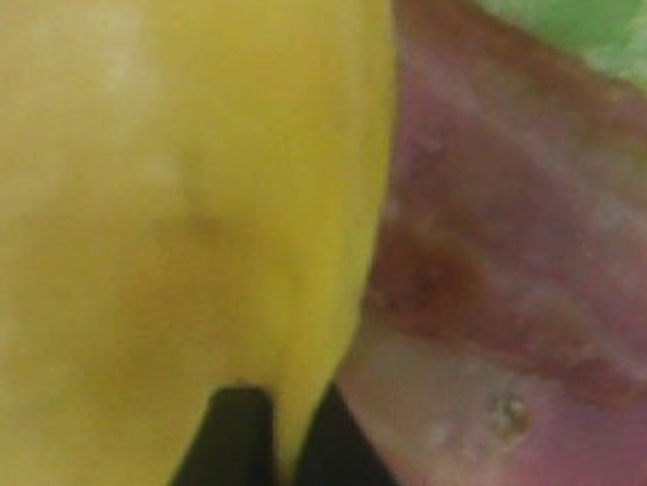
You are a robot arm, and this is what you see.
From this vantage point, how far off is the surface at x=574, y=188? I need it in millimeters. Depth: 157 mm.
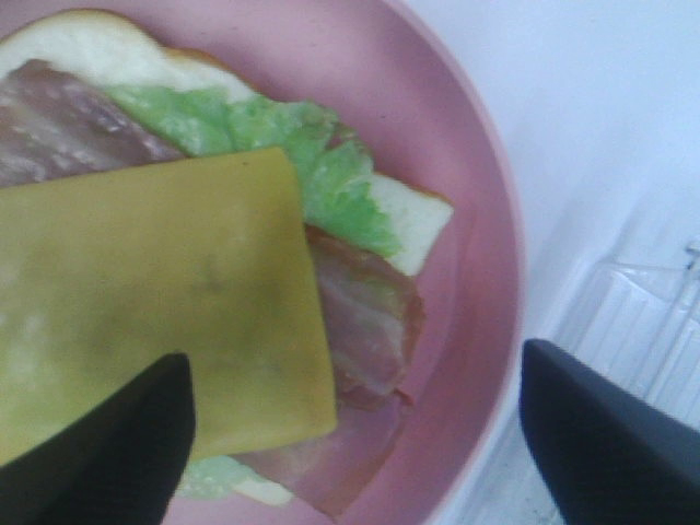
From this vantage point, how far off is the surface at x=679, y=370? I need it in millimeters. Depth: 254 mm.
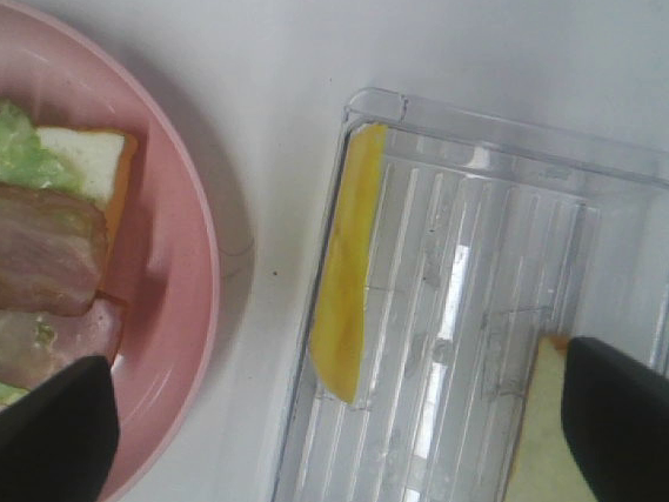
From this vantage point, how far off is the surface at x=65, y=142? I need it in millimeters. Depth: 217 mm.
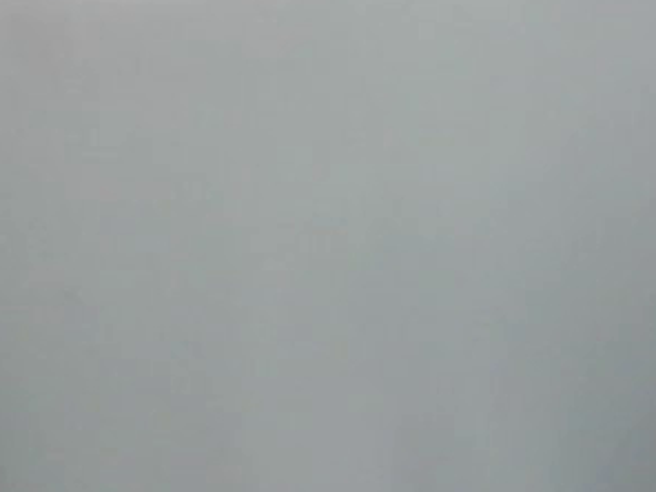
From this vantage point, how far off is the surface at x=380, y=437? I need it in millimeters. Depth: 352 mm.
